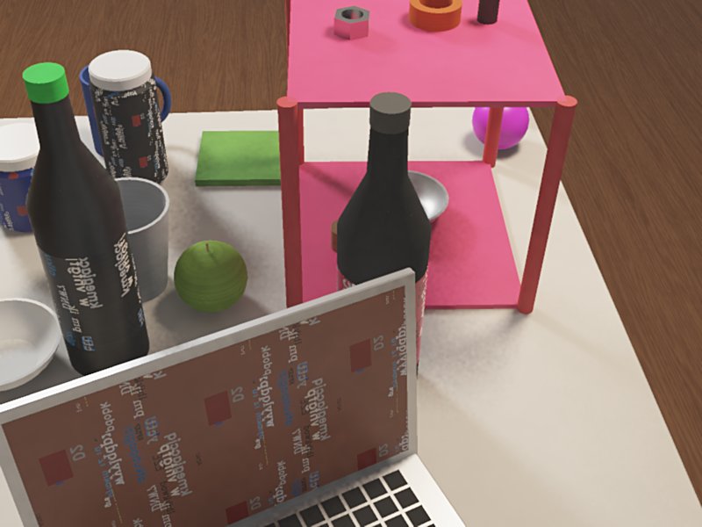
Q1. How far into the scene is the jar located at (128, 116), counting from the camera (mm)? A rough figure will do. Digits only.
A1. 980

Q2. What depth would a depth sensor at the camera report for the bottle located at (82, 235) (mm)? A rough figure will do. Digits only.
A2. 725

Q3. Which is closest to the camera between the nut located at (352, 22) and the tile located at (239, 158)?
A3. nut

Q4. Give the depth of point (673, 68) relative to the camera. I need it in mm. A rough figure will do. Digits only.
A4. 2720

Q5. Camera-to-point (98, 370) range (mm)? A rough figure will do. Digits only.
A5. 829

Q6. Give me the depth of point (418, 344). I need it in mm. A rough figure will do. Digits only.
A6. 786

